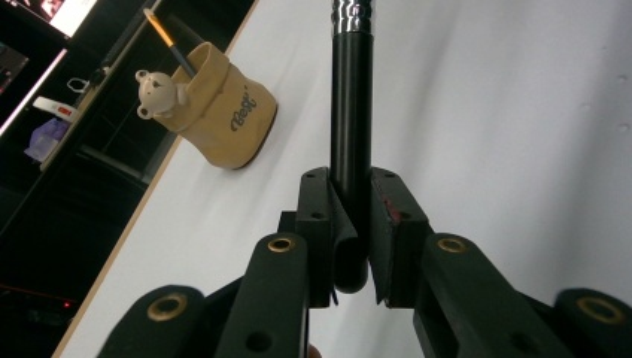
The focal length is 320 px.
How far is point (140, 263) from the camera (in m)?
0.339
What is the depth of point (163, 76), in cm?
22.6
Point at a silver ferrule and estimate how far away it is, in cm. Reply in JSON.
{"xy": [352, 18], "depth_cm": 7.8}
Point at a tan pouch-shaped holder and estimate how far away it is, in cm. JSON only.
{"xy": [222, 120], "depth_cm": 25.5}
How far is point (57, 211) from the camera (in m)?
1.338
